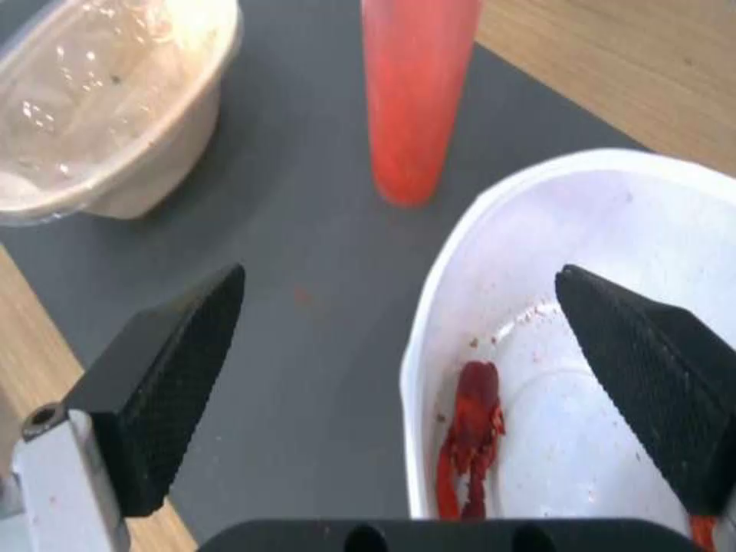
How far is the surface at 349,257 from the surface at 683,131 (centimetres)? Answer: 31.8 cm
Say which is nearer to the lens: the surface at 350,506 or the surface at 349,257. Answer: the surface at 350,506
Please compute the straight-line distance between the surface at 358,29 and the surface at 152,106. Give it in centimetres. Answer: 20.7 cm
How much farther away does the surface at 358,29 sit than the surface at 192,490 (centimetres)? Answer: 16.8 cm
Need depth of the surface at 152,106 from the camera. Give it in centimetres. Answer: 30.4 cm
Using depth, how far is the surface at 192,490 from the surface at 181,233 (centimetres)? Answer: 14.4 cm
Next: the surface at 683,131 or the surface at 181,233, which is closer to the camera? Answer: the surface at 181,233
